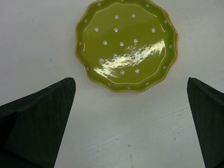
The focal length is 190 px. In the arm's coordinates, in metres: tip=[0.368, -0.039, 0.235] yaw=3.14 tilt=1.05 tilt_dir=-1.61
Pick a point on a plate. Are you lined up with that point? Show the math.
Plate: pixel (126, 42)
Going straight down, the gripper lands at: (127, 88)
Offset right in the image ≈ -0.003 m
Offset up in the image ≈ 0.088 m
Image right, in the arm's axes = (cos(yaw), sin(yaw)) = (cos(3.14), sin(3.14)) = (-1.000, 0.002)
Image up, in the arm's axes = (-sin(yaw), cos(yaw)) = (-0.002, -1.000)
Move = offset right × image right + offset up × image up = -0.003 × (-1.000, 0.002) + 0.088 × (-0.002, -1.000) = (0.003, -0.088) m
Goal = tip + move = (0.368, -0.039) + (0.003, -0.088) = (0.371, -0.127) m
Length of the move = √(0.003² + (-0.088)²) = 0.088 m
Lined up (within 0.02 m)? 0.088 ≥ 0.02, so no
